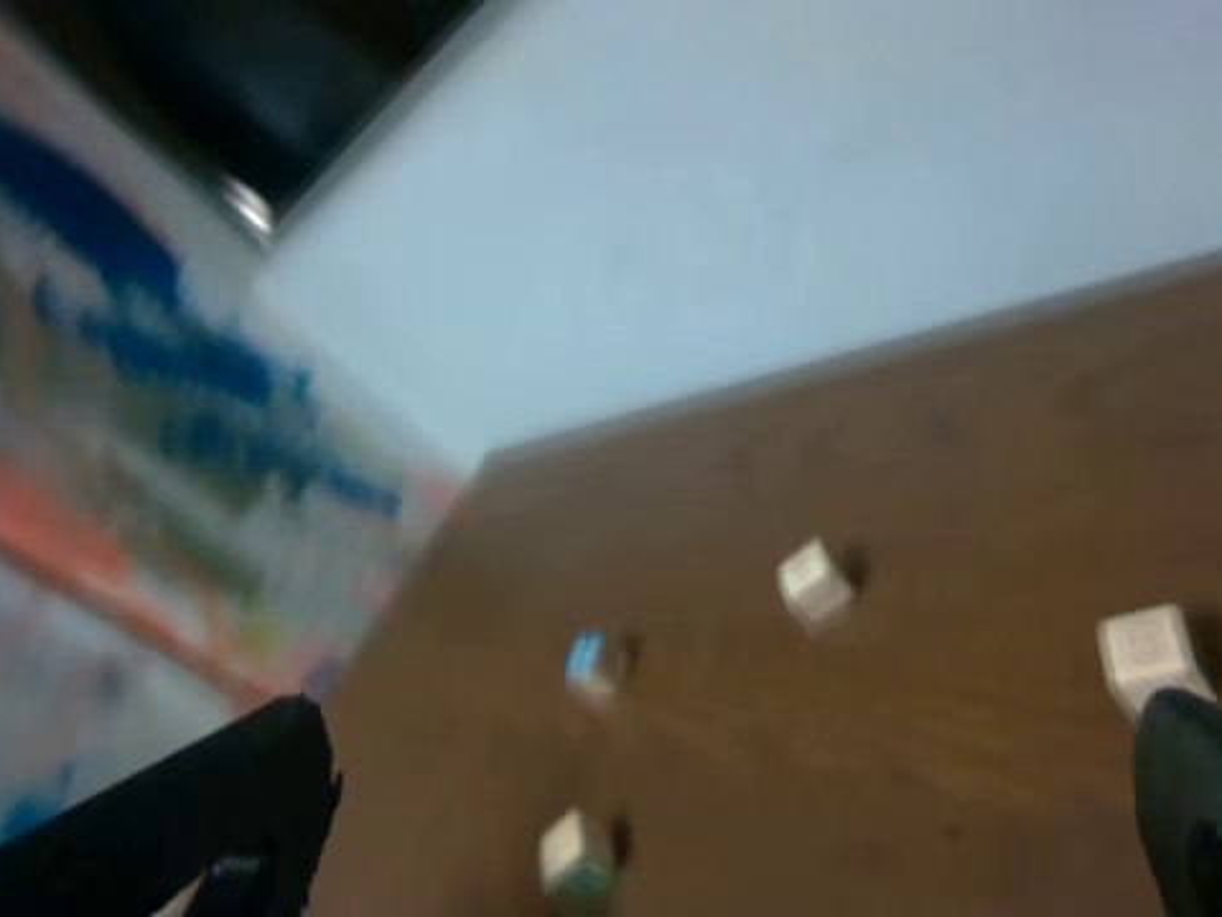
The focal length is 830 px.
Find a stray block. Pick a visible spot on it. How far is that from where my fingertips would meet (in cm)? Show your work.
Where the fingertips would meet: at (718, 758), depth ~ 9.5 cm
Stray block: at (1149, 661), depth ~ 32.5 cm
Ahead = object depth - fingertip depth = 32.5 - 9.5 = 23.0 cm
Right of the fingertips ~ 17.0 cm
Down from the fingertips ~ 4.7 cm
Distance = sqrt(ahead**2 + right**2 + down**2) = sqrt(23.0**2 + 17.0**2 + 4.7**2) = 29.0 cm
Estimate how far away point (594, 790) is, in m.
0.53
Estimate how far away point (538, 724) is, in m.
0.62
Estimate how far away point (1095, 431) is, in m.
0.46
